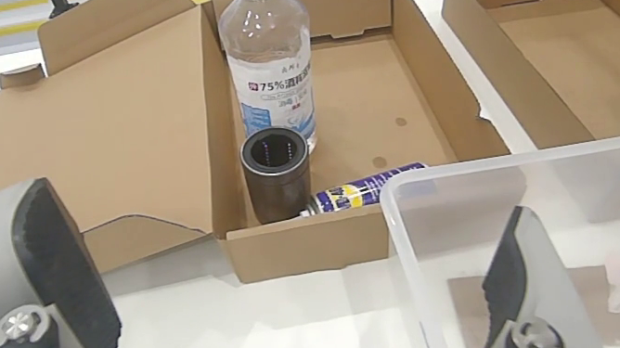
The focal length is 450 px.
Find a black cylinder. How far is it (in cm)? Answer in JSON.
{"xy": [276, 173], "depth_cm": 31.6}
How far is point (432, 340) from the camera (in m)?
0.21
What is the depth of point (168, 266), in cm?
35.8
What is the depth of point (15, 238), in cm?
9.5
